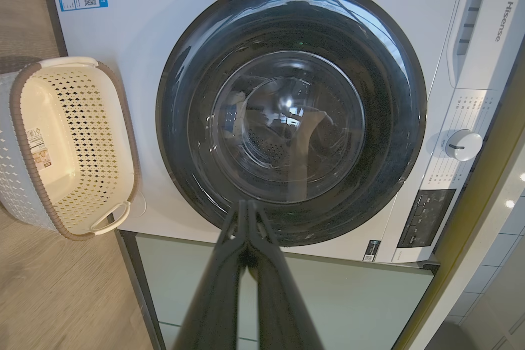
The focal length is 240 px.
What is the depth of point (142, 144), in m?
0.533
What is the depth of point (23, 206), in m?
0.367
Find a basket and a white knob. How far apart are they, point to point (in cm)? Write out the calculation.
Basket: at (45, 112), depth ~ 46.4 cm
White knob: at (464, 145), depth ~ 40.4 cm
Gap in the image plane ~ 77.4 cm
Depth gap = 46.4 - 40.4 = 6.0 cm
Straight-line distance = sqrt(gap in the image plane**2 + depth gap**2) = sqrt(77.4**2 + 6.0**2) = 77.6 cm
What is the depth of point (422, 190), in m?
0.459
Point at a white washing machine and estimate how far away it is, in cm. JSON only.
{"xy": [284, 88], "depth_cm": 44.7}
